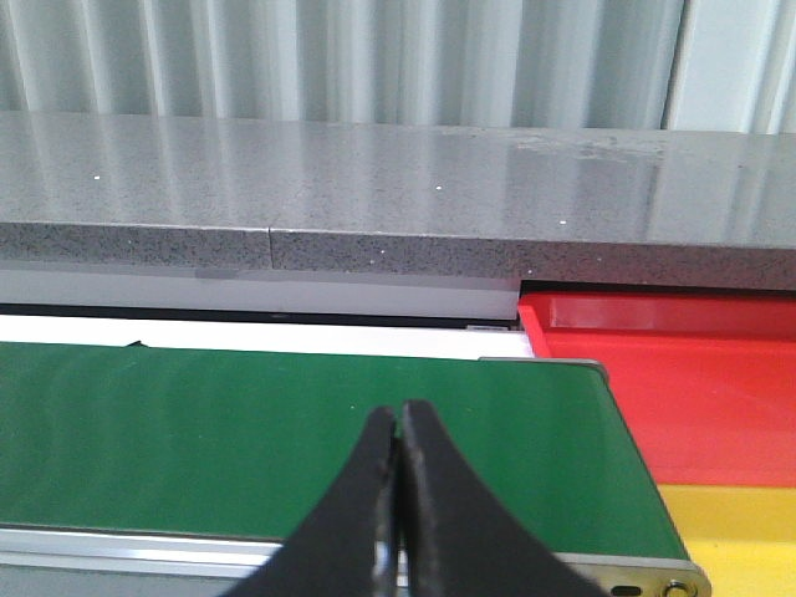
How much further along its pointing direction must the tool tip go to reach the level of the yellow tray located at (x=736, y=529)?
17 cm
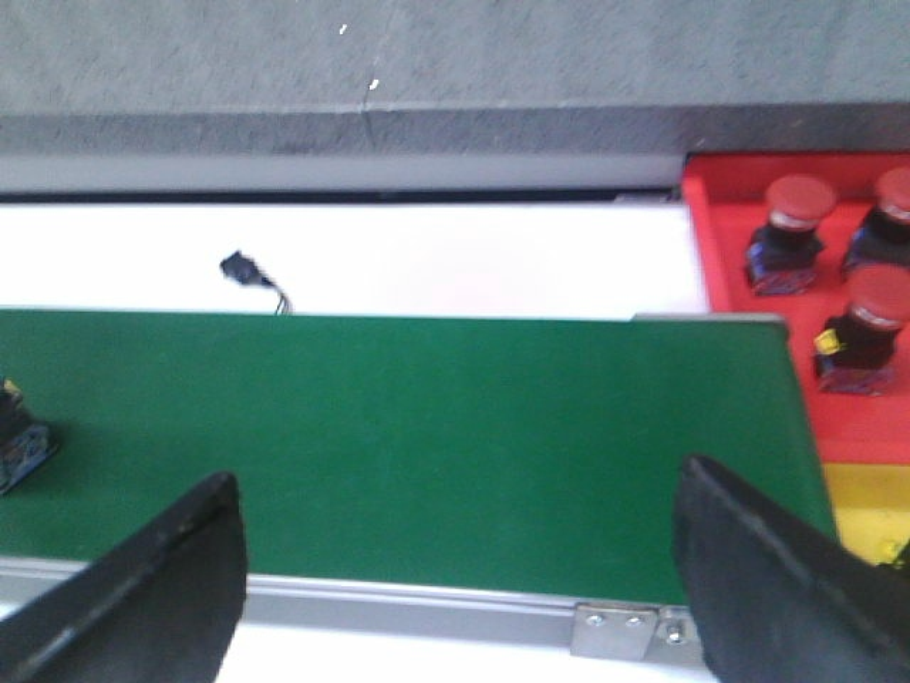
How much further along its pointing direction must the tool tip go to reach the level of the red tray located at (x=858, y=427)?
26 cm
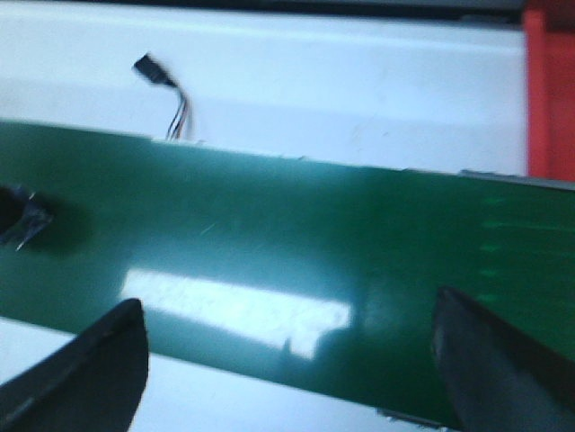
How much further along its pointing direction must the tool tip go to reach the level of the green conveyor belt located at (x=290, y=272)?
15 cm
